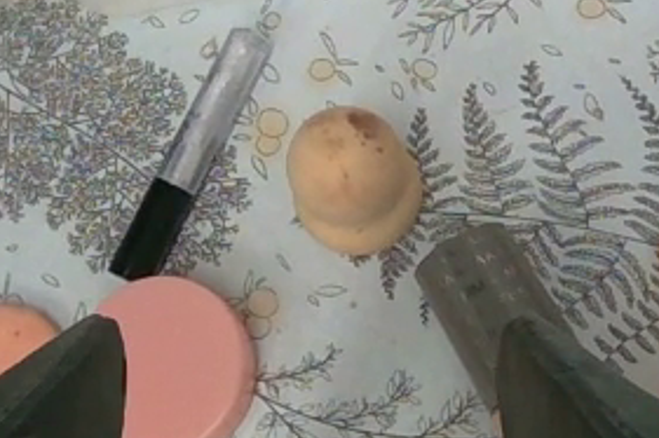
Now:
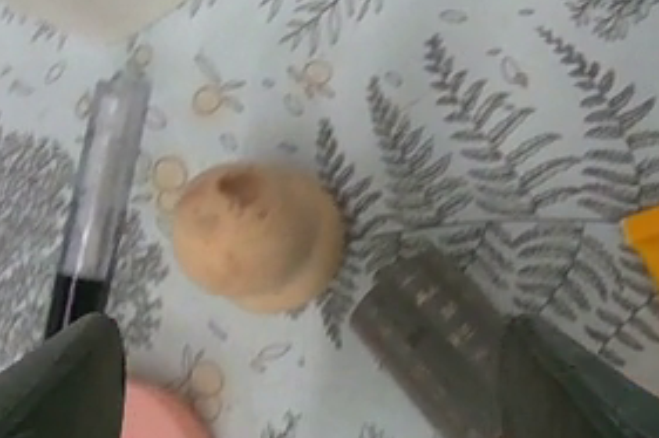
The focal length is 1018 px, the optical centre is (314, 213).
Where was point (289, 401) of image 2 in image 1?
[334, 335]
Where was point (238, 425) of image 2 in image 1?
[282, 346]
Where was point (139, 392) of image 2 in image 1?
[208, 293]
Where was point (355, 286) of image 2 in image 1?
[417, 250]
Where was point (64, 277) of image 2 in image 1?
[162, 181]
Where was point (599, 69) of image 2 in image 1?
out of view
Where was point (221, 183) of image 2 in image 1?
[350, 117]
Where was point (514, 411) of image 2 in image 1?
on the gripper
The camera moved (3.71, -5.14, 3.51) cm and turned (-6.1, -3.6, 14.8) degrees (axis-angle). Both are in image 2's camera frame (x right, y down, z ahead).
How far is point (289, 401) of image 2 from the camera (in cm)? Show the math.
Same point in image 1: (334, 335)
Lens distortion: small
Without the rotation = (334, 335) rotated by (6.1, 3.6, -14.8) degrees = (414, 210)
Shift in y = 210 − 401 = -191 px
Pixels from centre = 210 − 213 = -3 px
Depth = (focal length × move down − pixels from centre × move ahead) / shift = (1018 × (-5.14) − (-3) × 3.51) / (-191) = (-5232.52 − (-10.53)) / (-191) = -5221.99 / (-191) = 27.3 cm
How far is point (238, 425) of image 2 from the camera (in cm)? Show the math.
Same point in image 1: (282, 346)
Lens distortion: small
Without the rotation = (282, 346) rotated by (6.1, 3.6, -14.8) degrees = (366, 234)
Shift in y = 234 − 425 = -191 px
Pixels from centre = 234 − 213 = 21 px
Depth = (focal length × move down − pixels from centre × move ahead) / shift = (1018 × (-5.14) − 21 × 3.51) / (-191) = (-5232.52 − 73.71) / (-191) = -5306.23 / (-191) = 27.8 cm
